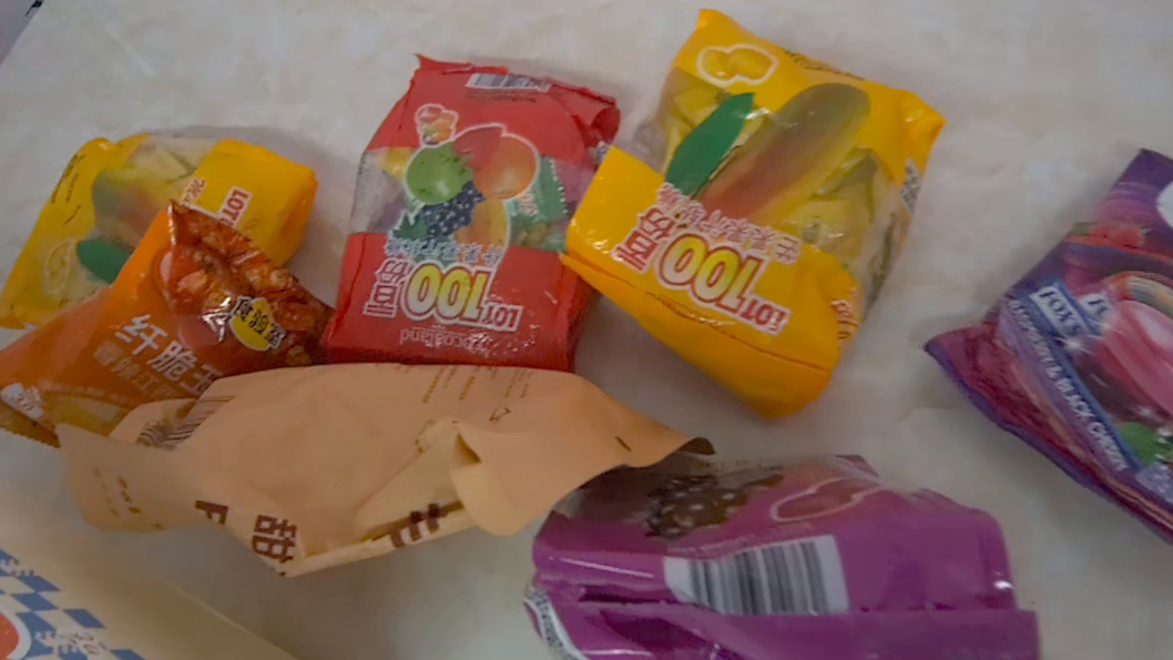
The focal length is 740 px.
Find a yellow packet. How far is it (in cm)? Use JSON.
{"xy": [738, 243], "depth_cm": 32.4}
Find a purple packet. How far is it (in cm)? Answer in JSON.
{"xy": [754, 608], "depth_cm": 19.7}
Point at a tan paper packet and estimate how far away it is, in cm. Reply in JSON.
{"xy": [339, 465], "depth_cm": 29.2}
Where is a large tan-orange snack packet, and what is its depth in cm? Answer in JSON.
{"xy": [206, 312], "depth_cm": 34.8}
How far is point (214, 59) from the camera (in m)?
0.576
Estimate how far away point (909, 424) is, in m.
0.345
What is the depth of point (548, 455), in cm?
23.9
